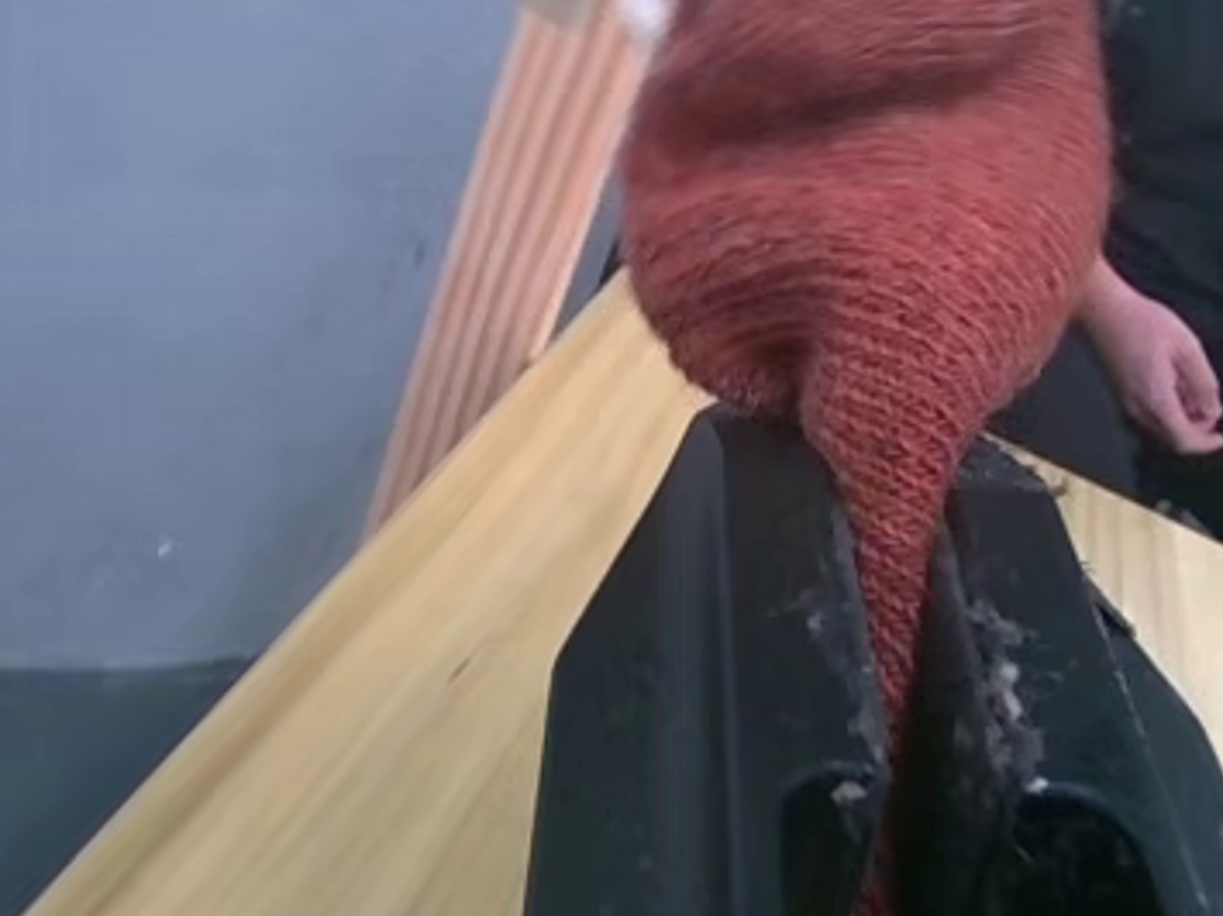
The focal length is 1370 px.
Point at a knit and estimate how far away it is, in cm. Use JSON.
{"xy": [866, 146], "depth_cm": 8.2}
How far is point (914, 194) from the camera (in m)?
0.080
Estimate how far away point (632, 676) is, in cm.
6.6
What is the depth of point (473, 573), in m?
0.382
